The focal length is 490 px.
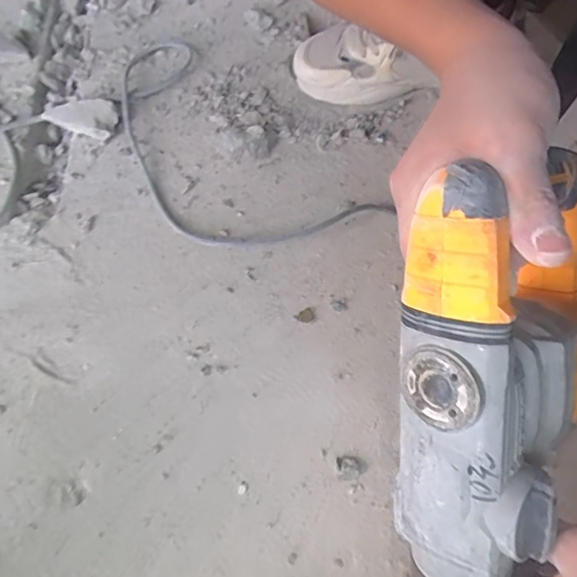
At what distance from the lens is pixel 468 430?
25.5cm

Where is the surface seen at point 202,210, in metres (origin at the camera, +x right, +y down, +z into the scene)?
(-0.099, -0.090, 0.561)

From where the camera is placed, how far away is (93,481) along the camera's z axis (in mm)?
441

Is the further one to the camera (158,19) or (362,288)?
(158,19)

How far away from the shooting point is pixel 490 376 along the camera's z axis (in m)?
0.25

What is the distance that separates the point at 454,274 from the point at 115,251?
1.340 ft

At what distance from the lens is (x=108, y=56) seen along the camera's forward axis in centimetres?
68.6

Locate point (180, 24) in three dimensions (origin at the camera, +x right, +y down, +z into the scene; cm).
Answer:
(-15.6, -38.0, 70.3)

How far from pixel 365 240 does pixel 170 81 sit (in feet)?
1.14

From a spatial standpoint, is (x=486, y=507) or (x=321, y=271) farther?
(x=321, y=271)

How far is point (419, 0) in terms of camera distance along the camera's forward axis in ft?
0.96

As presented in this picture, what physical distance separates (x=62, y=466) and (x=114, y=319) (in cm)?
14.6

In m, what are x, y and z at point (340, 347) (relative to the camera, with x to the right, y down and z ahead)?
(0.053, 0.059, 0.492)

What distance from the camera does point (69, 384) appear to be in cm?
47.5

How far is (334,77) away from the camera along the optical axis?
0.60 metres

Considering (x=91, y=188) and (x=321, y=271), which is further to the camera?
(x=91, y=188)

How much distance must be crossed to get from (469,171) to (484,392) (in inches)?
4.34

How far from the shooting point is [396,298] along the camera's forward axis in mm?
513

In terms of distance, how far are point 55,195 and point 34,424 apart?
0.894 ft

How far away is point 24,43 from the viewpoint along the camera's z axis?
2.285ft

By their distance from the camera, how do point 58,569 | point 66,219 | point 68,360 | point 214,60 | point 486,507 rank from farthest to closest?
point 214,60 > point 66,219 > point 68,360 > point 58,569 > point 486,507

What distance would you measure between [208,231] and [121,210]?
10.8cm

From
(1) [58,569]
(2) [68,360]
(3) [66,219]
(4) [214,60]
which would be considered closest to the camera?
(1) [58,569]
